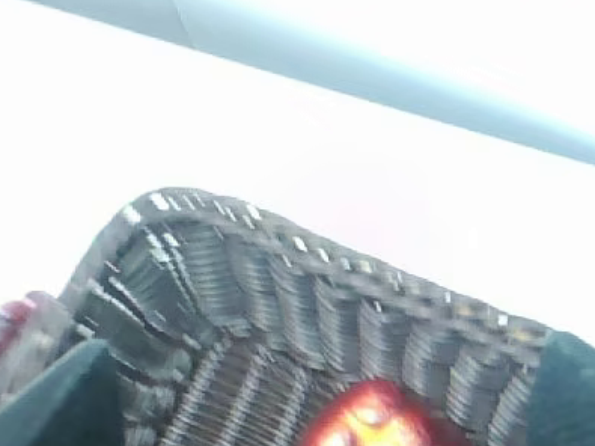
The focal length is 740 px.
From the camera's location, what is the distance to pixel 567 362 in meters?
0.106

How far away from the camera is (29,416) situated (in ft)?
0.303

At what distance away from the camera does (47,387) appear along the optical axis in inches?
3.94

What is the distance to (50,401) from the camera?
9.6 cm
